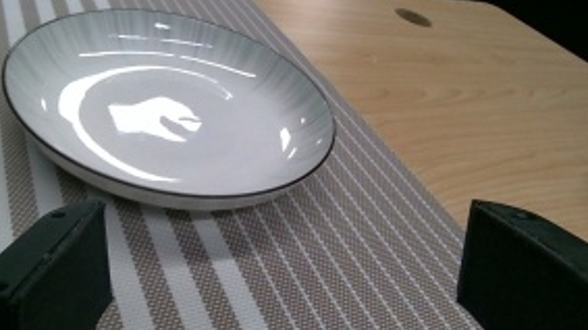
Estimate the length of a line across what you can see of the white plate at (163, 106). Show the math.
Actual size: about 16.8 cm
Edges: (2, 77), (330, 142)
Apparent size = sqrt((330 - 2)^2 + (142 - 77)^2) = 334 px
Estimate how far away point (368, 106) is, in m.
0.355
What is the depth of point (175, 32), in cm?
30.5
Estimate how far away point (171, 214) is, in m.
0.221
